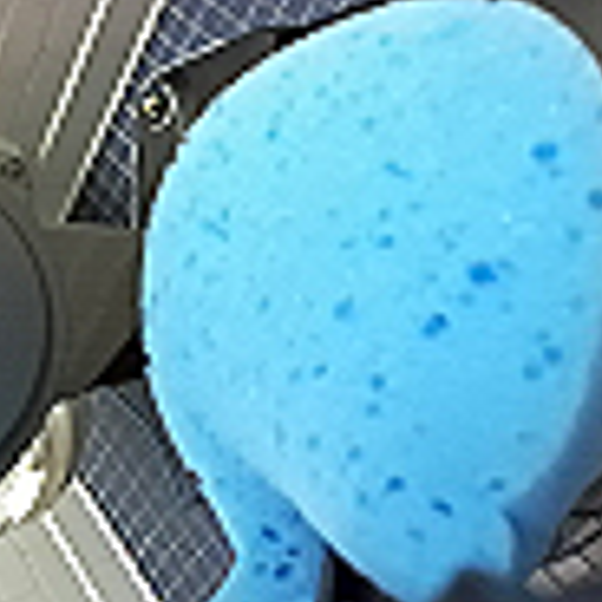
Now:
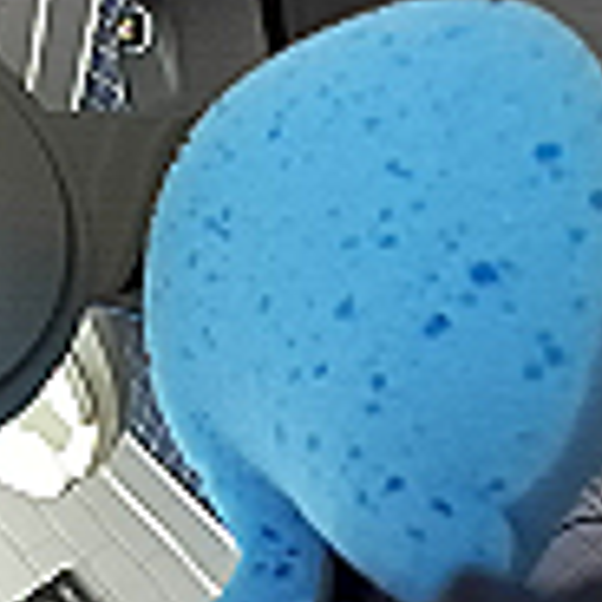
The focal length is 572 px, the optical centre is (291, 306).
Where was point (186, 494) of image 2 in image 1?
[124, 552]
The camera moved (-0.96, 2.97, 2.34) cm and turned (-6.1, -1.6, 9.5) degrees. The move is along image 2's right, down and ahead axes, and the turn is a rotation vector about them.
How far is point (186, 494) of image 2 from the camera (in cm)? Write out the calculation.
Match in image 1: (124, 552)
Lens distortion: small
Without the rotation = (124, 552) rotated by (6.1, 1.6, -9.5) degrees = (183, 503)
Shift in y = 503 − 494 = 9 px, too small to triangulate
Depth ≈ 123.1 cm
